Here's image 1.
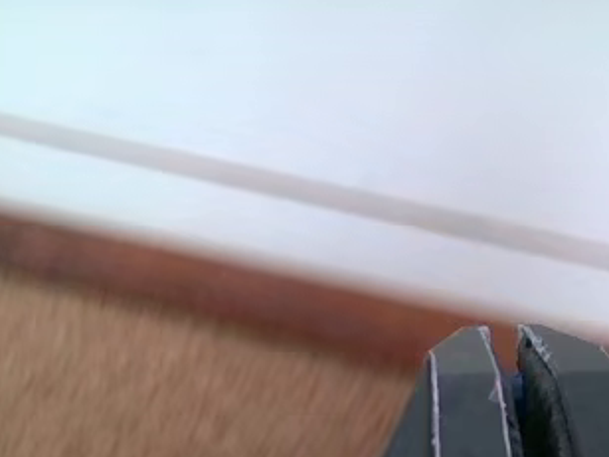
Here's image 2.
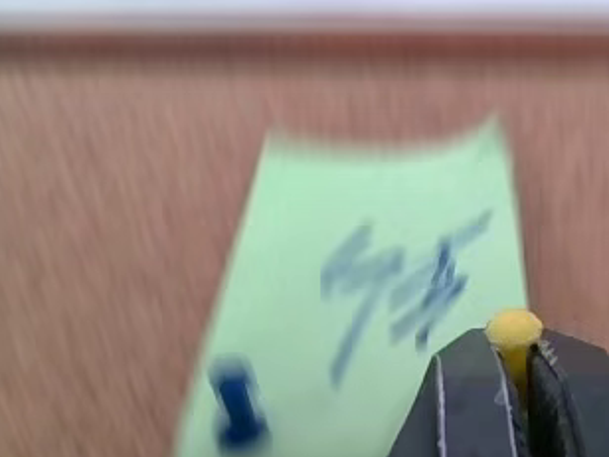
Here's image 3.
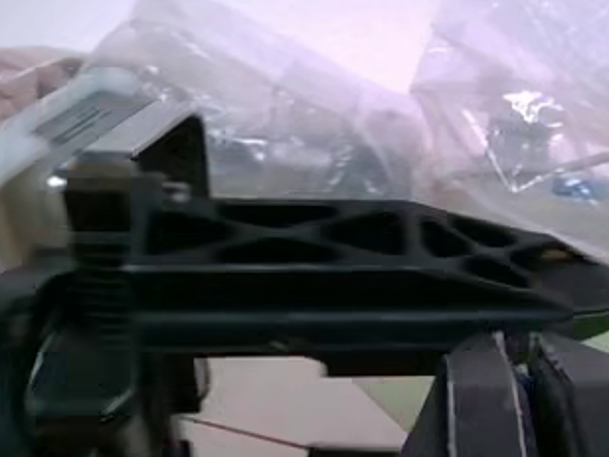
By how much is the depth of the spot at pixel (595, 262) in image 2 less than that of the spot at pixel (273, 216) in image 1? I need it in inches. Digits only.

2.4

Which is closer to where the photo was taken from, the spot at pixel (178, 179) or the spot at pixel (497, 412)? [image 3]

spot at pixel (497, 412)

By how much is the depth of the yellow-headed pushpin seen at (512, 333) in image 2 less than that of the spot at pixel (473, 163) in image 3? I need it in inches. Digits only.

14.8

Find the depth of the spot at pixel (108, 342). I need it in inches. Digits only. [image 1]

6.6

